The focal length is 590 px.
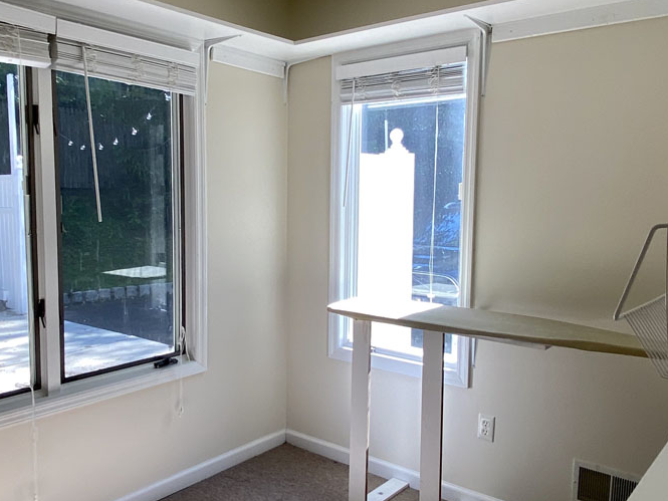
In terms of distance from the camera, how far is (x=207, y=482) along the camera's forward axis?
300 centimetres

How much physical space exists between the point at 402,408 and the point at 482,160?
4.27 feet

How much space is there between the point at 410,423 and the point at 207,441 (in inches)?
41.5

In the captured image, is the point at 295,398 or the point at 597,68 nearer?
the point at 597,68

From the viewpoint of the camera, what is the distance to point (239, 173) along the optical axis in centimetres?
313

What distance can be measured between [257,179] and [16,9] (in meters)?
1.43

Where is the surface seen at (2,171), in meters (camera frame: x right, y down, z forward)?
(-1.30, -0.31, 2.25)

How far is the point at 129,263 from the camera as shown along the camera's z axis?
2719mm

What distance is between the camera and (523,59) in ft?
8.48

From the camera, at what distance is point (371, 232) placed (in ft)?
10.4

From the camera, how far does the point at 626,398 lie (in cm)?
241

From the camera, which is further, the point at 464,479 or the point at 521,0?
the point at 464,479

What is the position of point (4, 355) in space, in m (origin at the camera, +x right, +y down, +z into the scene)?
(-1.32, 0.42, 2.30)

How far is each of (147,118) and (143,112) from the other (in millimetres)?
33

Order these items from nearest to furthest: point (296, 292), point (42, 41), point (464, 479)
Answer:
point (42, 41), point (464, 479), point (296, 292)

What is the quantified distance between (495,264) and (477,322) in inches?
18.2

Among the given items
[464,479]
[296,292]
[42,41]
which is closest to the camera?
[42,41]

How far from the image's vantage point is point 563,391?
2553 mm

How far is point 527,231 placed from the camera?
262 centimetres

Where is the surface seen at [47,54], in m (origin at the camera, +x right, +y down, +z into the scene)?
(-1.12, -0.77, 2.26)

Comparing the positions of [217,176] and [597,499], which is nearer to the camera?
[597,499]

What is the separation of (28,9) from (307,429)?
8.30ft

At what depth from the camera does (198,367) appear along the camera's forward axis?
2954mm
